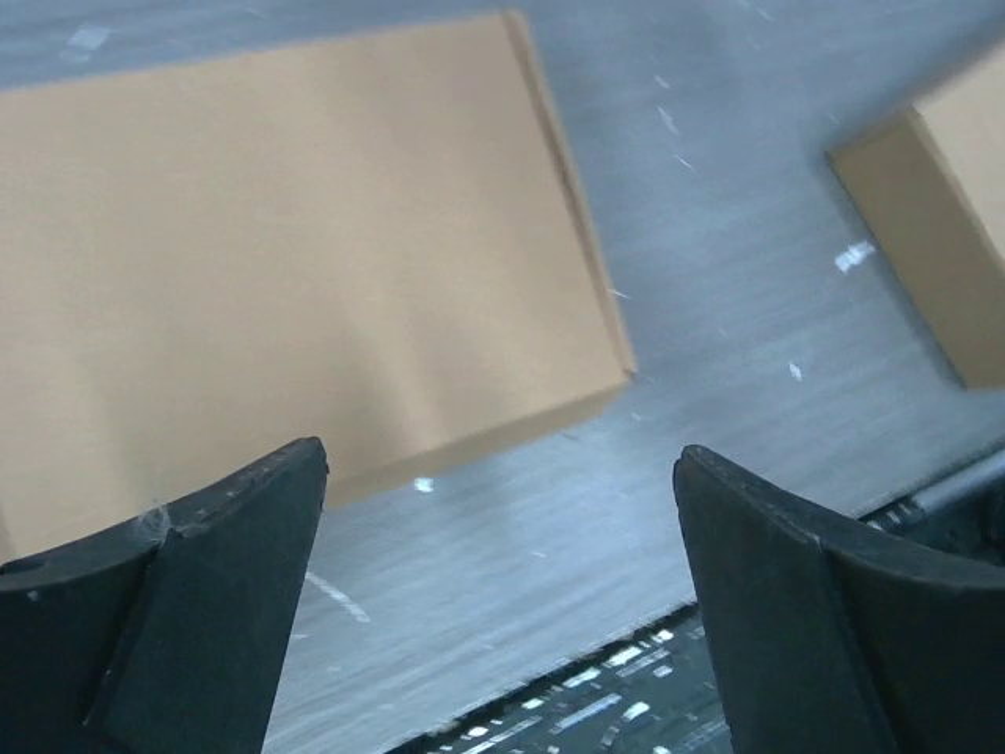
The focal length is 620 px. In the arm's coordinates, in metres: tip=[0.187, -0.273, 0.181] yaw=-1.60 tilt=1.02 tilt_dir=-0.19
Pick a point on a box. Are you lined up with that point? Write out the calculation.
Box: pixel (922, 173)
Spot straight below the gripper: (428, 451)
Error right in the picture ≈ 0.280 m
Error up in the picture ≈ 0.159 m
Picture right, in the arm's axes = (cos(yaw), sin(yaw)) = (cos(-1.60), sin(-1.60)) = (-0.029, -1.000)
Picture up, in the arm's axes = (-sin(yaw), cos(yaw)) = (1.000, -0.029)
Move = error right × picture right + error up × picture up = 0.280 × (-0.029, -1.000) + 0.159 × (1.000, -0.029) = (0.151, -0.285) m
New position = tip + move = (0.187, -0.273) + (0.151, -0.285) = (0.338, -0.558) m
Length of the move = √(0.151² + (-0.285)²) = 0.323 m
Lined up (within 0.02 m)? 0.323 ≥ 0.02, so no
